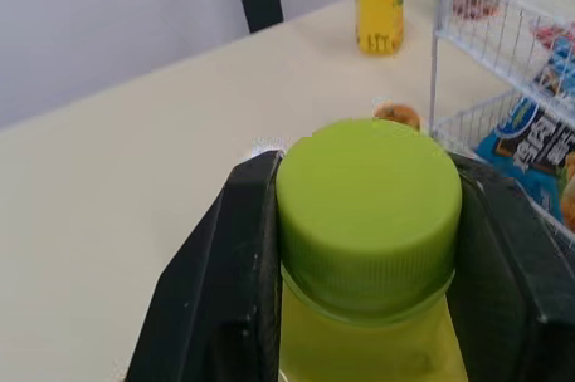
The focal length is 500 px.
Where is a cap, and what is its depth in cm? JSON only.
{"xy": [366, 189], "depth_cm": 7.8}
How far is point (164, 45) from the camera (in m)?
0.801
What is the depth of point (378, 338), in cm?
8.4
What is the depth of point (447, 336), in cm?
9.0
